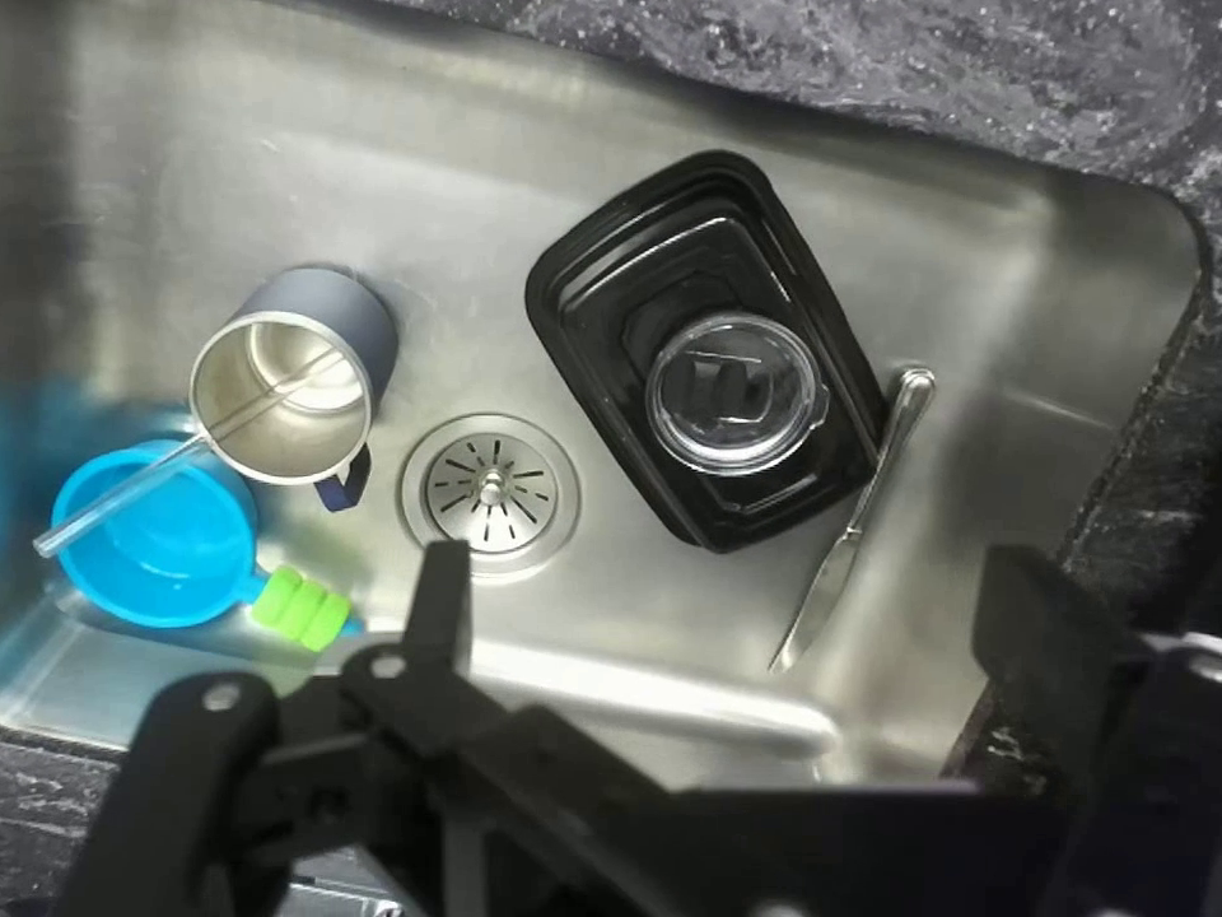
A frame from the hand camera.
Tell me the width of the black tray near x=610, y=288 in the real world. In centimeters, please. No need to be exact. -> 15 cm, roughly.
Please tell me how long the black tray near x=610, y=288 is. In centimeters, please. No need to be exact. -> It's 21 cm long.
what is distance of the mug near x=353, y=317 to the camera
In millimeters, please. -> That's 495 mm.
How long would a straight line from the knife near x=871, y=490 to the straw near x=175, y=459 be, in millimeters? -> About 415 mm, straight-line.
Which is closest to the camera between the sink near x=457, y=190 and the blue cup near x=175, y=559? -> Should be the sink.
